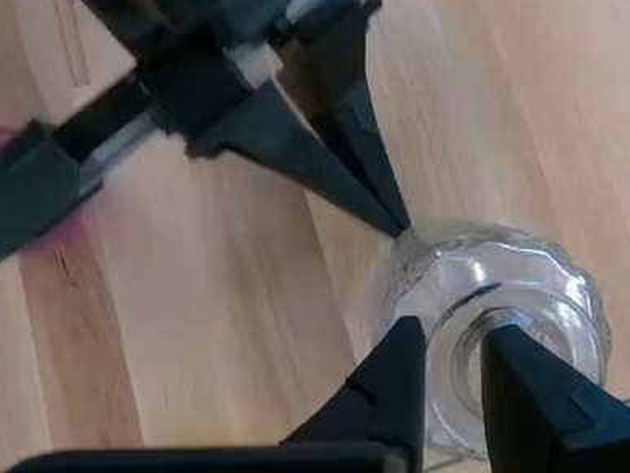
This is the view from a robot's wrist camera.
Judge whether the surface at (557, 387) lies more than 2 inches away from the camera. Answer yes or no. yes
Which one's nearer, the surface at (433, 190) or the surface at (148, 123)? surface at (148, 123)
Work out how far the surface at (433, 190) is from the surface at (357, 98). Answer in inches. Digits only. 3.5
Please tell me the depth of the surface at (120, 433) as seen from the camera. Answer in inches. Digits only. 11.2
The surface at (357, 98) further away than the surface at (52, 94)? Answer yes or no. no
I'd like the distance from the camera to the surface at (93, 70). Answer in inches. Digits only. 12.8
